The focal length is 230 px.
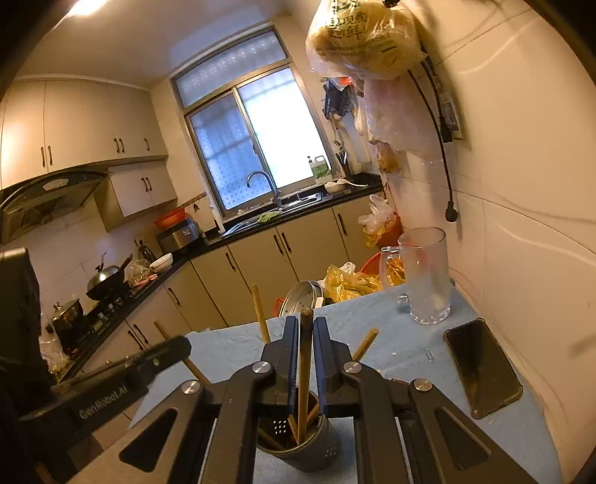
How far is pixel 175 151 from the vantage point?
69.13 inches

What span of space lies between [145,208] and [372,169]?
1729 mm

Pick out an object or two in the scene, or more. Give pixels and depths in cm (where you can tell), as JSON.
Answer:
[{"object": "dark grey utensil cup", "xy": [298, 452], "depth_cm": 15.5}, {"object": "glass mug", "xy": [426, 275]}, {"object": "black phone", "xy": [480, 366], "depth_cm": 21.6}]

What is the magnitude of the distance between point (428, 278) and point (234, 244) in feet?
4.415

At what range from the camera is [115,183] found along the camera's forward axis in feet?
3.874

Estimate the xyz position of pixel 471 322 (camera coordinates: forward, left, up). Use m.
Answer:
(0.288, -0.274, -0.096)

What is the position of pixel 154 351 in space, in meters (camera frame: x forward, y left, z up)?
(0.126, 0.102, -0.061)

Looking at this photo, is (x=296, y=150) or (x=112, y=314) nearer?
(x=112, y=314)

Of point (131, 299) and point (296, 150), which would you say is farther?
point (296, 150)

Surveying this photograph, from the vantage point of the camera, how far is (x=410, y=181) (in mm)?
768

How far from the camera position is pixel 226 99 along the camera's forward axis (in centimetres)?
165.8

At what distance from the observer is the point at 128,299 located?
1.038 metres

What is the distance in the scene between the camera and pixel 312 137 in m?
1.752

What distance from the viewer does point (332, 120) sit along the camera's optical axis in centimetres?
146.1

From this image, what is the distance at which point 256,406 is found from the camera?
0.210 feet

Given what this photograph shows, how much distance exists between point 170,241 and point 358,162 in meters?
1.498

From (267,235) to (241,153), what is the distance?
1.007 metres

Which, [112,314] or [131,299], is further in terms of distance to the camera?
[131,299]
